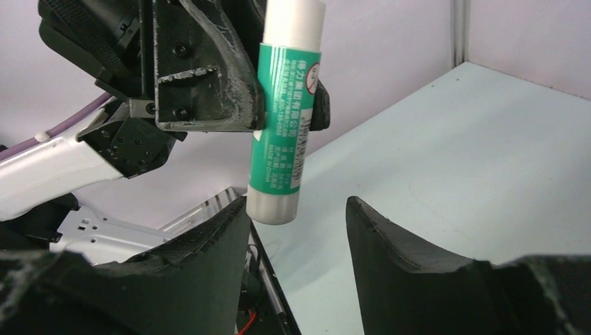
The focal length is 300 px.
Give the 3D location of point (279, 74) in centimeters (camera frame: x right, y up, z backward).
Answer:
(-0.5, 2.8, -8.9)

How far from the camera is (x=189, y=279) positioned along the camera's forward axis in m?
0.066

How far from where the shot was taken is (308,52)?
87 millimetres

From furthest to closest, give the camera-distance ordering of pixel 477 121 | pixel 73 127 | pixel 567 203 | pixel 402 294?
1. pixel 477 121
2. pixel 567 203
3. pixel 73 127
4. pixel 402 294

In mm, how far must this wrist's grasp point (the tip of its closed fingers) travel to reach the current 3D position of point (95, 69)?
189

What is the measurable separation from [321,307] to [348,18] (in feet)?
1.931

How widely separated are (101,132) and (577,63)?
0.819 m

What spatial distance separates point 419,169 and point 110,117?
538mm

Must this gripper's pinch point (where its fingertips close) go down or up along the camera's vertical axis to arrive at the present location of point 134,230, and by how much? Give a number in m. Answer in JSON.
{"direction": "down", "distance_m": 0.069}

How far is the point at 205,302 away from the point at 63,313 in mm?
45

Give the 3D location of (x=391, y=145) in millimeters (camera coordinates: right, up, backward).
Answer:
(211, 53, -678)

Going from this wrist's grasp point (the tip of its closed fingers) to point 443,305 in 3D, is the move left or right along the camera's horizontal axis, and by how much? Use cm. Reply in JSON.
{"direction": "right", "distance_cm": 2.7}

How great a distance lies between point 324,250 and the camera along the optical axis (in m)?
0.551

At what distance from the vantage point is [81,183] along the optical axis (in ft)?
0.959

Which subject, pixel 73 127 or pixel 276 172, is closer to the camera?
pixel 276 172

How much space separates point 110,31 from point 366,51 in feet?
2.061

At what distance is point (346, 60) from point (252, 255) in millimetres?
490

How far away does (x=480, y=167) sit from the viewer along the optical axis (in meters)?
0.562

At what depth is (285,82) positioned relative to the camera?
0.090 meters

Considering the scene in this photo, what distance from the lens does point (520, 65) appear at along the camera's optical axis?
0.697 meters

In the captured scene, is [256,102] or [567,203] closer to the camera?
[256,102]

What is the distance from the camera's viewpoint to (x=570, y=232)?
1.430 feet

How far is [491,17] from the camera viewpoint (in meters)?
0.699

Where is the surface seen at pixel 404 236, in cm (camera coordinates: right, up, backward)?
(3.4, -2.1, -9.5)

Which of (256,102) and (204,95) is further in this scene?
(204,95)

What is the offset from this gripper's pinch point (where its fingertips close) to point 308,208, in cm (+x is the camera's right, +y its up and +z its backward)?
(2.3, -6.6, -48.7)

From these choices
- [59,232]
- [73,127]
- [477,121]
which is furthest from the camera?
[477,121]
